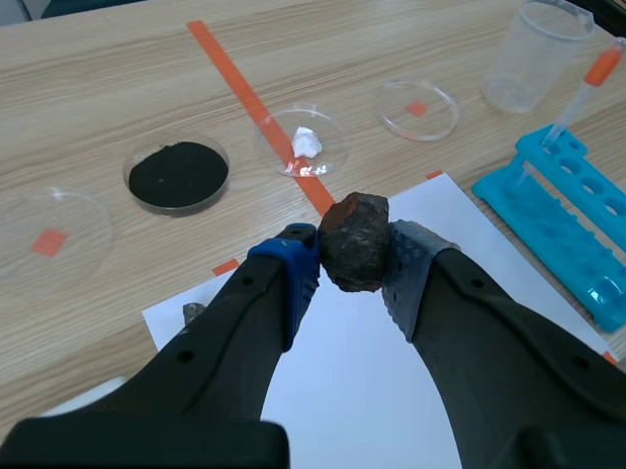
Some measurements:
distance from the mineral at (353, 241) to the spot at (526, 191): 305 mm
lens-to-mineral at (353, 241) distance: 126 mm
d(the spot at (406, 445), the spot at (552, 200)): 257 mm
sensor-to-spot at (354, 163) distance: 381 mm
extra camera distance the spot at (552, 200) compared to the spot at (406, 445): 110 mm
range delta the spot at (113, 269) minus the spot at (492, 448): 211 mm
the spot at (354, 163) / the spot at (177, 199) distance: 165 mm
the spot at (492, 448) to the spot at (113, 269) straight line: 284 mm
